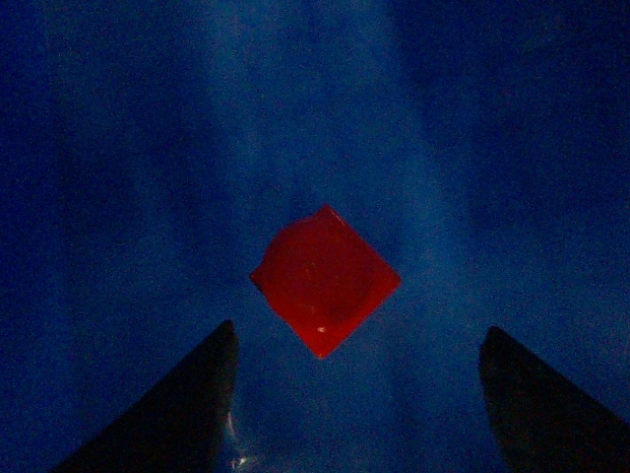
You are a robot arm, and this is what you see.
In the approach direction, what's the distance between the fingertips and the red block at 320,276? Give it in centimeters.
1.8 cm
